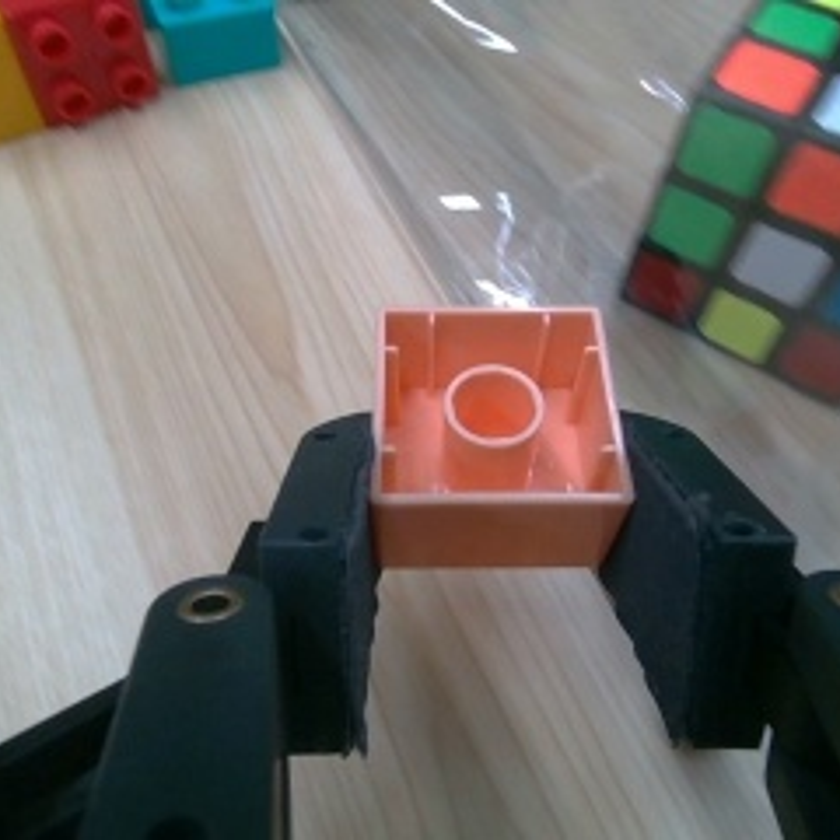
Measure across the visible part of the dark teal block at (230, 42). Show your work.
Physical span ≈ 3.0 cm
Endpoints: (166, 42), (278, 42)
Apparent span = 278 − 166 = 112 px
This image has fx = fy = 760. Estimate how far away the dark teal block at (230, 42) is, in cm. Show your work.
Depth = focal length × physical span / apparent span = 760 × 3.0 / 112 = 20.4 cm
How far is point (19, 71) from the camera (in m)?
0.187
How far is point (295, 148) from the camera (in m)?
0.203
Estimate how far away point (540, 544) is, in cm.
9.2
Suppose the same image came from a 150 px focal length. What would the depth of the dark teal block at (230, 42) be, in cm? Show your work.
Depth = focal length × physical span / apparent span = 150 × 3.0 / 112 = 4.0 cm
